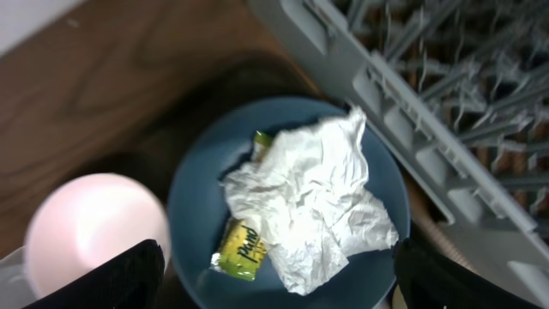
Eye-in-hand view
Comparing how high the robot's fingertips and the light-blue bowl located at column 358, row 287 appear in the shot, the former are higher.
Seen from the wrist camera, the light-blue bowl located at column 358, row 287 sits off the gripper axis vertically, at 5 inches down.
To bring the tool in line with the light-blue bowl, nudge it right.
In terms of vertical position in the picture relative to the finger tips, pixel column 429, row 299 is further down.
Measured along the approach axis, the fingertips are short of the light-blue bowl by 4 inches.
